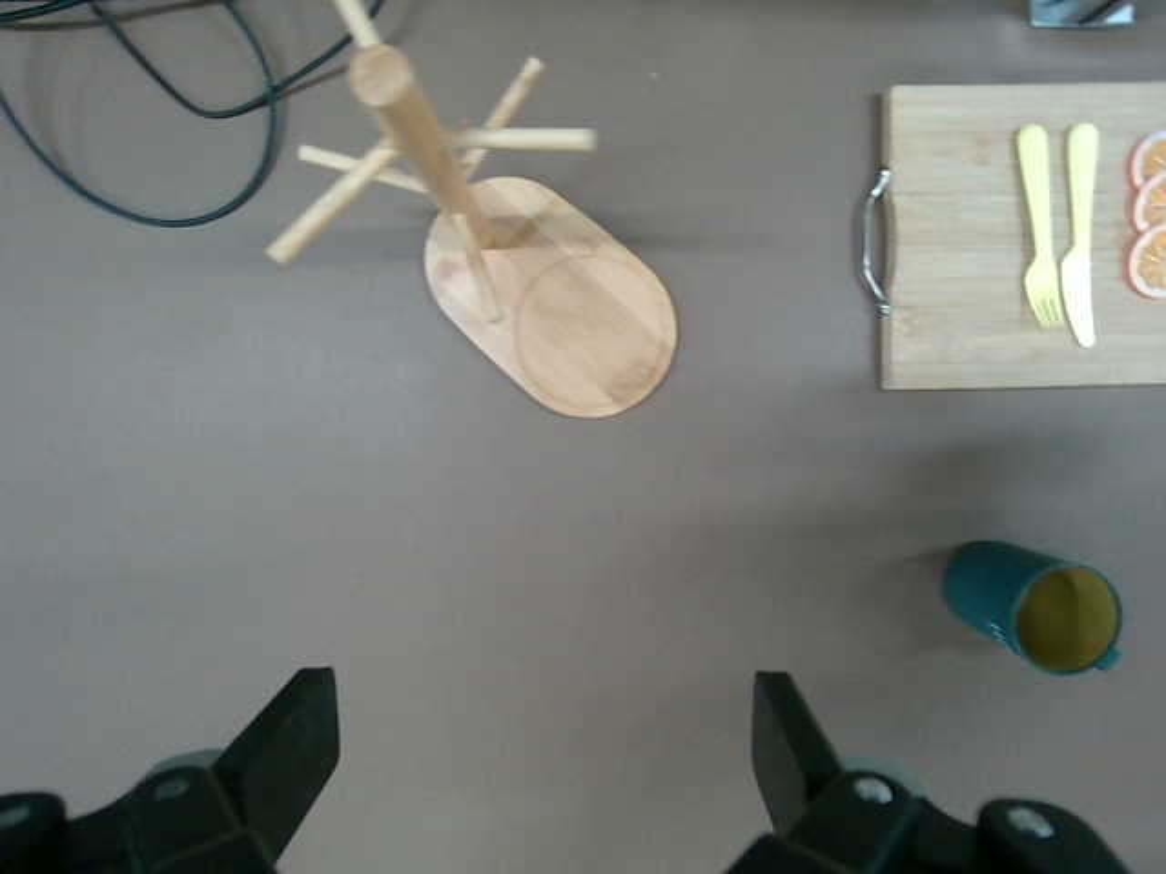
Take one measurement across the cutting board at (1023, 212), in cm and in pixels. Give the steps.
Actual size ≈ 23.8 cm
Opposite edges: (1023, 86), (1023, 386)
Size in pixels = 386 - 86 = 300 px
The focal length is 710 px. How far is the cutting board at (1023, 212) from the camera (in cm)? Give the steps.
Depth = focal length · actual size / size in pixels = 710 · 23.8 / 300 = 56.3 cm
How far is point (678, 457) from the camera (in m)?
0.58
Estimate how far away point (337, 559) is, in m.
0.58
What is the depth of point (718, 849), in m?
0.61
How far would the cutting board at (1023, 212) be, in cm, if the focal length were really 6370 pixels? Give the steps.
Depth = focal length · actual size / size in pixels = 6370 · 23.8 / 300 = 505.4 cm
